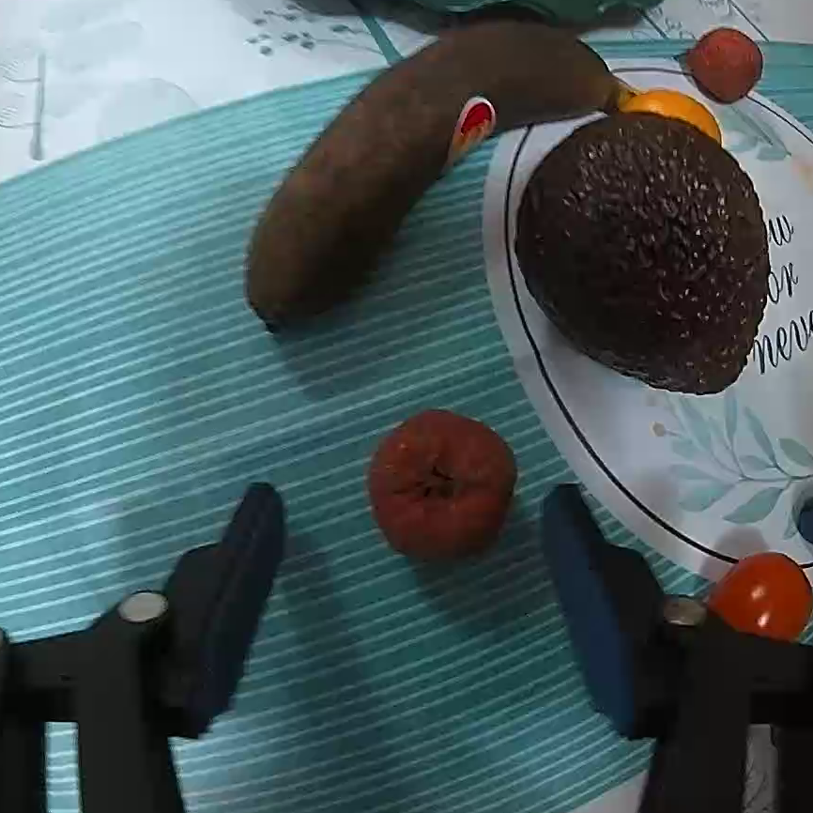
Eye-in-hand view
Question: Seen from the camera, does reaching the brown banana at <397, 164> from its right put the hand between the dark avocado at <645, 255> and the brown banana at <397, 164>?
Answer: yes

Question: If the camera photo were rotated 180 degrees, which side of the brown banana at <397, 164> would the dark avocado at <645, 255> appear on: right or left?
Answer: left

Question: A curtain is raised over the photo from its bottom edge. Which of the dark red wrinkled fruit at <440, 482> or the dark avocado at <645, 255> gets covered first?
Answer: the dark red wrinkled fruit

